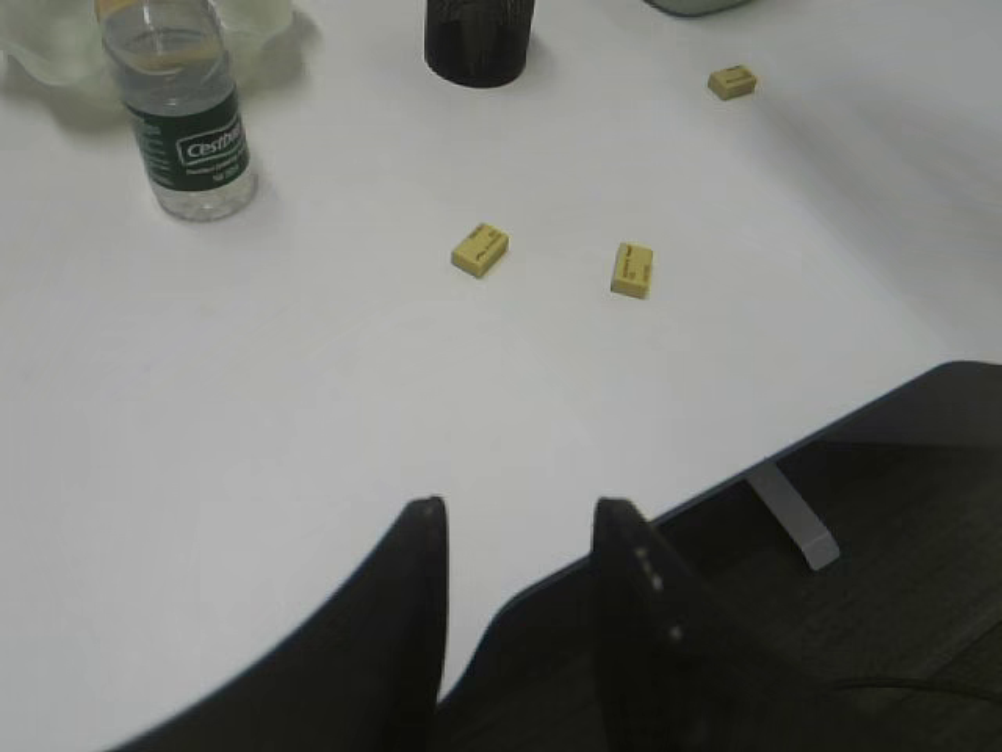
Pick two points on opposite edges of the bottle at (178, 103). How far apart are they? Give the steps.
Physical size ≈ 5.4 cm
Opposite edges: (134, 116), (236, 87)
Size in pixels = √((236 - 134)² + (116 - 87)²) = 106 px
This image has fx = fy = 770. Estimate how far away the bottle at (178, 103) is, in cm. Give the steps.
Distance = focal length · physical size / size in pixels = 770 · 5.4 / 106 = 39.2 cm
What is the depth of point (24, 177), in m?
0.461
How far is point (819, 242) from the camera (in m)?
0.509
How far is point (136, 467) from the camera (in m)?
0.359
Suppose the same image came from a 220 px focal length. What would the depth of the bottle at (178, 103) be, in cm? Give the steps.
Distance = focal length · physical size / size in pixels = 220 · 5.4 / 106 = 11.2 cm
